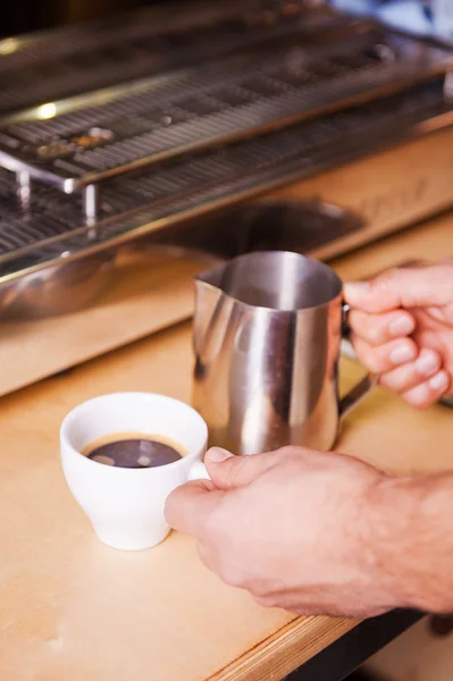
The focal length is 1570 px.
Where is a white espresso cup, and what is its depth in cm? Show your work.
Location: (129, 487)
Edge pixels: (112, 546), (145, 393)
Apparent span = √((145 - 112)² + (546 - 393)²) = 157 px
Physical span ≈ 8.9 cm
Depth = focal length × physical span / apparent span = 1570 × 8.9 / 157 = 89.0 cm
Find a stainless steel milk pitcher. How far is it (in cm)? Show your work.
Location: (270, 353)
Edge pixels: (266, 253), (275, 448)
Apparent span = √((275 - 266)² + (448 - 253)²) = 195 px
Physical span ≈ 11.8 cm
Depth = focal length × physical span / apparent span = 1570 × 11.8 / 195 = 95.0 cm
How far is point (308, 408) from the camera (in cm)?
94.7
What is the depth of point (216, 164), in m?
1.126
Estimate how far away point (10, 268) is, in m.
0.962
